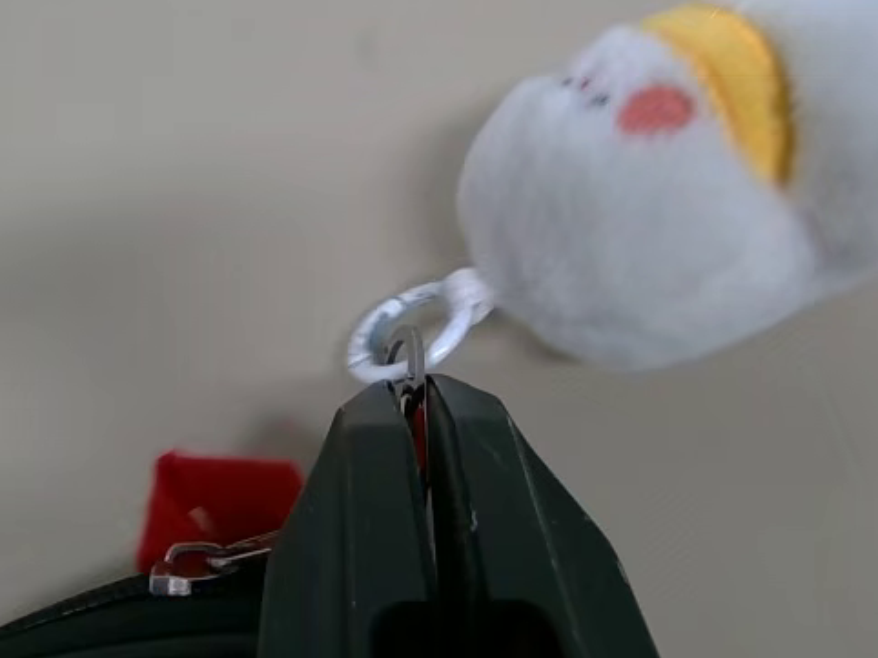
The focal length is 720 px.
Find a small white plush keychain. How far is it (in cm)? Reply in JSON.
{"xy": [718, 170], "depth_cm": 9.3}
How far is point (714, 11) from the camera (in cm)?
10.2
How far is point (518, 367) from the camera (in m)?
0.114
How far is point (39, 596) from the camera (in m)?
0.118
